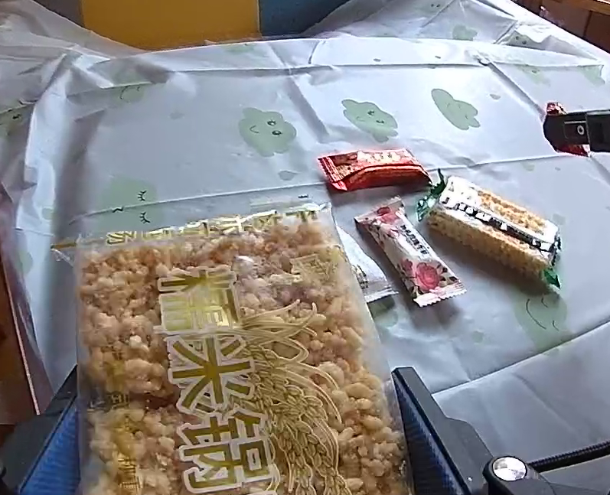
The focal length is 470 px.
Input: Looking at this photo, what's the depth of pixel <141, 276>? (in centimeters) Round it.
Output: Looks like 11 cm.
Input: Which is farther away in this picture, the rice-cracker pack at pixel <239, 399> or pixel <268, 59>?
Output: That's pixel <268, 59>.
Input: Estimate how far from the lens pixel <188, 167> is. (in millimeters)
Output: 322 mm from the camera.
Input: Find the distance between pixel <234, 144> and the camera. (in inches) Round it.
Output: Depth: 14 in.
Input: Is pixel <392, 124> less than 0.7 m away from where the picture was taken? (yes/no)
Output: Yes
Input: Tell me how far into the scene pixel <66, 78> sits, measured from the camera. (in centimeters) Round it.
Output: Somewhere near 38 cm.
